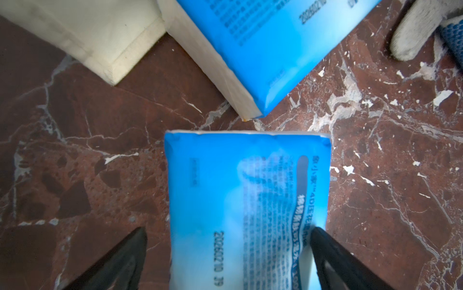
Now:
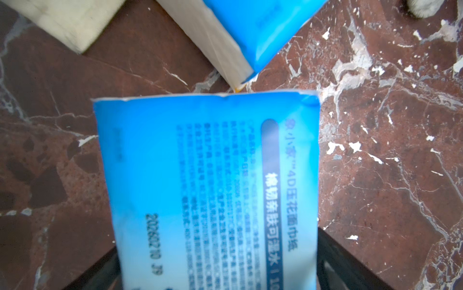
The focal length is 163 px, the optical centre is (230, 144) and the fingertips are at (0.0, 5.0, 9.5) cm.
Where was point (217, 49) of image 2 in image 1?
[232, 91]
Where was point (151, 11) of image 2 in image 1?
[174, 51]
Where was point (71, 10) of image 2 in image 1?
[110, 52]
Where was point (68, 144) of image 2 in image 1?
[96, 162]
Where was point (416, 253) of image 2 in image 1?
[409, 272]
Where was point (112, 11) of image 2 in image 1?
[142, 52]
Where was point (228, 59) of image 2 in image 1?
[241, 100]
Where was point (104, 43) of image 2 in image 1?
[133, 77]
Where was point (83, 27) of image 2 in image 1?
[118, 65]
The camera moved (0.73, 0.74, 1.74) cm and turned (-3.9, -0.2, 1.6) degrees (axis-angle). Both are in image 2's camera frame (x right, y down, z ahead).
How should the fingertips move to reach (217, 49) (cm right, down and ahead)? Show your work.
Match in image 1: (232, 91)
Lens distortion: small
With the camera's turn undone = (232, 91) rotated by (3.9, 0.2, -1.6) degrees = (231, 78)
Parallax in y = 78 - 49 = 29 px
Pixels from centre = 78 - 144 = -66 px
Depth = (focal length * move down - pixels from centre * move ahead) / parallax = (163 * 0.74 - (-66) * 1.74) / 29 = (120.62 - (-114.84)) / 29 = 235.46 / 29 = 8.1 cm
Right of the camera ≈ -0.7 cm
Down from the camera ≈ -4.4 cm
Offset = (right, down, depth) - fingertips = (-0.7, -4.4, 8.1) - (0.0, 5.0, 9.5) = (-0.7, -9.4, -1.4) cm
Is that point where the fingertips would close? no
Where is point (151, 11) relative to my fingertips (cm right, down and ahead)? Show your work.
Match in image 1: (174, 51)
Lens distortion: small
With the camera's turn undone = (174, 51) rotated by (3.9, 0.2, -1.6) degrees = (169, 38)
Parallax in y = 38 - 11 = 27 px
Pixels from centre = 38 - 144 = -106 px
Depth = (focal length * move down - pixels from centre * move ahead) / parallax = (163 * 0.74 - (-106) * 1.74) / 27 = (120.62 - (-184.44)) / 27 = 305.06 / 27 = 11.3 cm
Right of the camera ≈ -5.5 cm
Down from the camera ≈ -8.7 cm
Offset = (right, down, depth) - fingertips = (-5.5, -8.7, 11.3) - (0.0, 5.0, 9.5) = (-5.5, -13.7, 1.8) cm
Is that point where the fingertips would close? no
